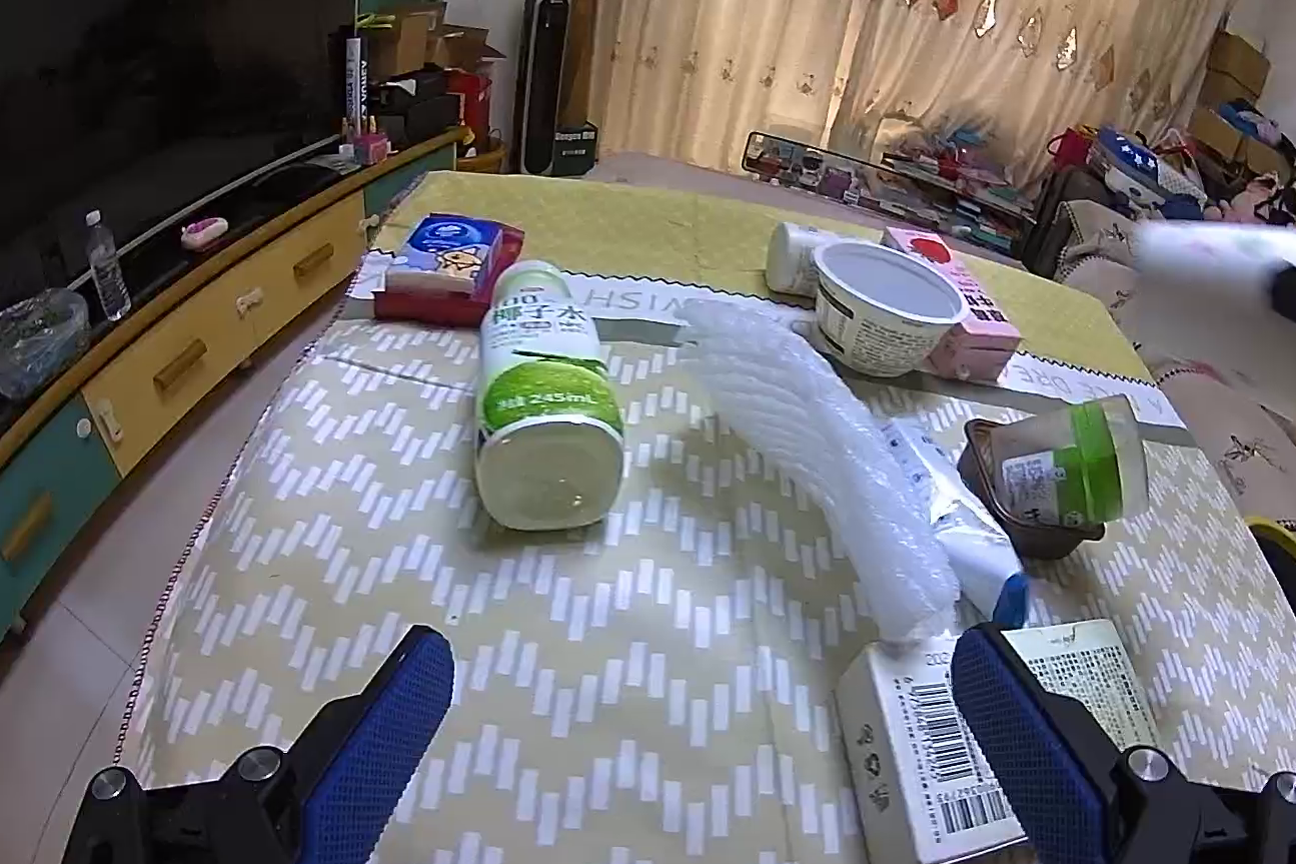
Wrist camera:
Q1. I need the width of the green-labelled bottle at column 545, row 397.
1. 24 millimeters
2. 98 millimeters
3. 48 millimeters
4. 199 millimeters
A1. 3

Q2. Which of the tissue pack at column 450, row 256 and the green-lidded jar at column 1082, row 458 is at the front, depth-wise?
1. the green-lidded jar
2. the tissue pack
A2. 1

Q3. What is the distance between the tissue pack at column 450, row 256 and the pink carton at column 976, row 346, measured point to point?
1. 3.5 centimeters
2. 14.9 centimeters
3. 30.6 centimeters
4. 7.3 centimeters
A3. 3

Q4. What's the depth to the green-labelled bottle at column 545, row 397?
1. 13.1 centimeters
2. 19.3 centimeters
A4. 2

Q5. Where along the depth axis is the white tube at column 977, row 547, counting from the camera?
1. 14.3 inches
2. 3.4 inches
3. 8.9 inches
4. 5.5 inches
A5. 3

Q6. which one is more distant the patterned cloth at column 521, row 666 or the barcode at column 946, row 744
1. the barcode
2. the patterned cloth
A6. 2

